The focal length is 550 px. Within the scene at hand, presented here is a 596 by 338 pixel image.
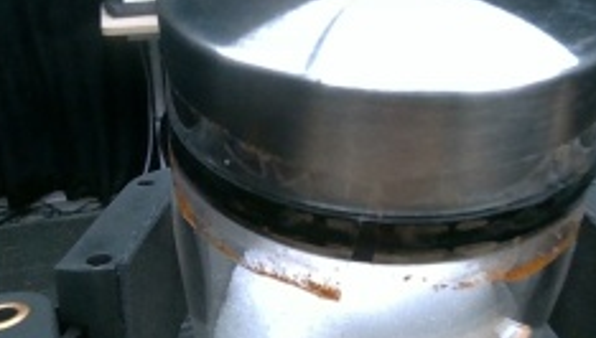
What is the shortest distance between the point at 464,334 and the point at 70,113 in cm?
231.1

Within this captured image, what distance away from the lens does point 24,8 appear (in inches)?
78.82

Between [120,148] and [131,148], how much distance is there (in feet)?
0.132

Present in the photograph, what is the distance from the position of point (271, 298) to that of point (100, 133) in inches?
91.25

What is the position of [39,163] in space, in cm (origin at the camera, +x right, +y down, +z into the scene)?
(-103.5, -2.0, 222.1)

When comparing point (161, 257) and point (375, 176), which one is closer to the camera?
point (375, 176)

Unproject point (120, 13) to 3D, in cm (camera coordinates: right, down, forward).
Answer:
(-50.5, -44.4, 158.5)

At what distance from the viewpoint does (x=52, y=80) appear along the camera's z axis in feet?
6.928

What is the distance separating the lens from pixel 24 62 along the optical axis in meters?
2.066

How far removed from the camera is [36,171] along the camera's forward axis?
2.226 m

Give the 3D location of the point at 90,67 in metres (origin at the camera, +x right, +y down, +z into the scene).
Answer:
(-0.795, -0.390, 2.128)

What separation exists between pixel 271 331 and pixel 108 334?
22 millimetres

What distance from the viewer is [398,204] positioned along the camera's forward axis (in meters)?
0.054

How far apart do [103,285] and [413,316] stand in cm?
3.9

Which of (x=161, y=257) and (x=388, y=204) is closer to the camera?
(x=388, y=204)

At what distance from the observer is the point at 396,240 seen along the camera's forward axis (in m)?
0.057

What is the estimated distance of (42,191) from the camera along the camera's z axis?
2.266 metres

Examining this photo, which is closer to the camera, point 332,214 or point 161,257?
point 332,214

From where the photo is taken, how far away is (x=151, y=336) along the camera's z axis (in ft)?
0.261

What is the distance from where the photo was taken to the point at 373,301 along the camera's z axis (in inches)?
2.39
